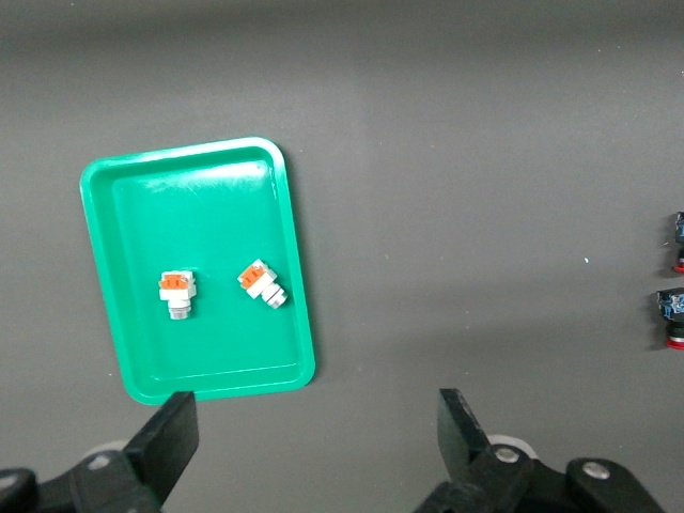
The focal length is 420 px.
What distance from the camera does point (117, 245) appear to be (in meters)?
0.553

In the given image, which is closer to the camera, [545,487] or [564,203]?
[545,487]

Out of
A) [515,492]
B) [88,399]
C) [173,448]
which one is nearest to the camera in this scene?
[515,492]

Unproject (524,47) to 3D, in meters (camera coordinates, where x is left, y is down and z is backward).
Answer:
(-0.220, -0.263, -0.506)

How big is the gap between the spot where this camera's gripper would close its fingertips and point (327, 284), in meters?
0.397

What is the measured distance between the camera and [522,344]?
1.847 ft

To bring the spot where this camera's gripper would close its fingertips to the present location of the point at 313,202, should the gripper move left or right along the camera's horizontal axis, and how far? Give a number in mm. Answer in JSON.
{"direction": "left", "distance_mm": 31}

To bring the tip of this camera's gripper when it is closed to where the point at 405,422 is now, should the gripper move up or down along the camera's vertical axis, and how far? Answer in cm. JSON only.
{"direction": "down", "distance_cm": 16.7}

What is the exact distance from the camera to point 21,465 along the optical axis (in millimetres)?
616

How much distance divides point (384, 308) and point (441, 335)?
0.087 meters

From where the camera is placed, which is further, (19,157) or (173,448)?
(19,157)

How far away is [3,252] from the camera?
567 millimetres

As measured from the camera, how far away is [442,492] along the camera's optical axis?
3.37 inches

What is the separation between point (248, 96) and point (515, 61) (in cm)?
33.7

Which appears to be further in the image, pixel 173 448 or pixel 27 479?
pixel 173 448

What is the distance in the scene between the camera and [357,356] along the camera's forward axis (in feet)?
1.880

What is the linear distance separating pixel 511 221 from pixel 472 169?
0.279ft

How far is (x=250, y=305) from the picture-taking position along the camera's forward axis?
567 millimetres

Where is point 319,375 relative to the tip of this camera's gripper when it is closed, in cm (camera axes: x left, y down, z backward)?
(2.6, 9.8, -41.5)

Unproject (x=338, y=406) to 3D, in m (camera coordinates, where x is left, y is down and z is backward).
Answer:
(0.010, 0.206, -0.585)

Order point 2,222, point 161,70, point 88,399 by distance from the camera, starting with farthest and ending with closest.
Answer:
point 88,399 → point 2,222 → point 161,70

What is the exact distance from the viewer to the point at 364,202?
1.775 ft

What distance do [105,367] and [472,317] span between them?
52.2 cm

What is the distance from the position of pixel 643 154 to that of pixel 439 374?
1.270 ft

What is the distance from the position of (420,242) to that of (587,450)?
0.385 m

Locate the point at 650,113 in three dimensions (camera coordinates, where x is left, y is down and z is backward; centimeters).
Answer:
(-38.1, -18.4, -51.3)

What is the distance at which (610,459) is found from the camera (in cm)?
58.5
